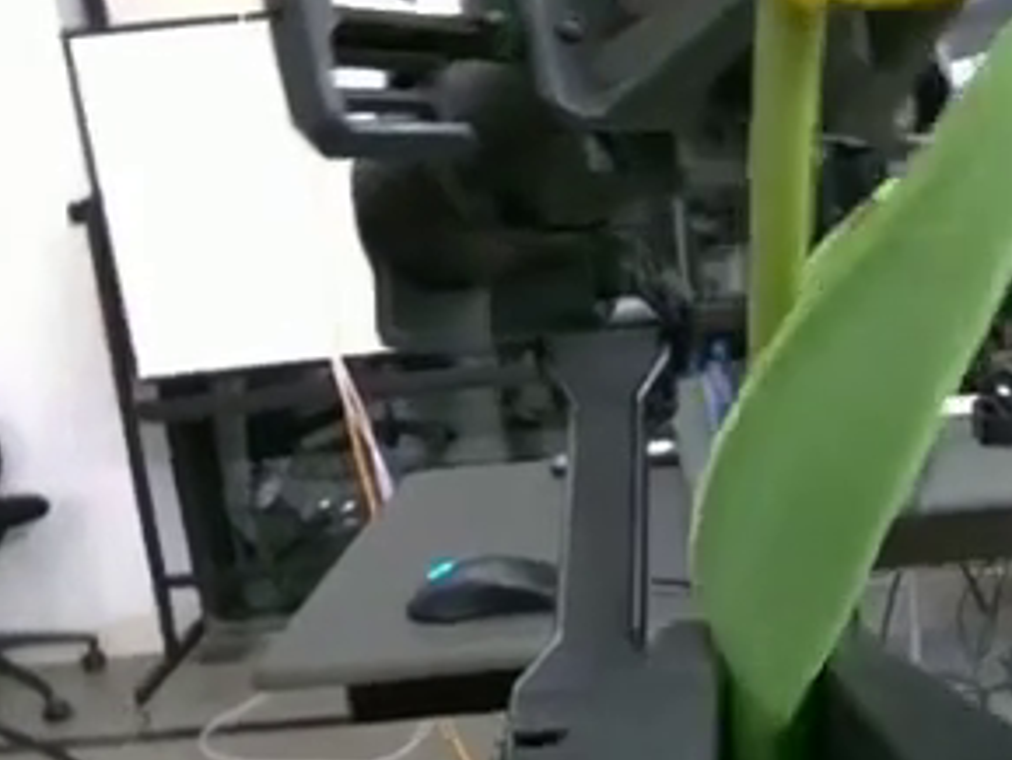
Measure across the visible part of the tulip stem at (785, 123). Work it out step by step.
True span: about 2.7 cm
Edges: (772, 339), (793, 3)
Apparent span = sqrt((793 - 772)^2 + (339 - 3)^2) = 337 px
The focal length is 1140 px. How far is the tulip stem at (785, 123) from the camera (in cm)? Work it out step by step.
Depth = focal length * true span / apparent span = 1140 * 2.7 / 337 = 9.1 cm
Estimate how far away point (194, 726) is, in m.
2.927
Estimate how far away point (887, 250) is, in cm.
8.4
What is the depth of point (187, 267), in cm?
297.6
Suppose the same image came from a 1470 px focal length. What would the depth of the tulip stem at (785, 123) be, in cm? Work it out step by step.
Depth = focal length * true span / apparent span = 1470 * 2.7 / 337 = 11.8 cm
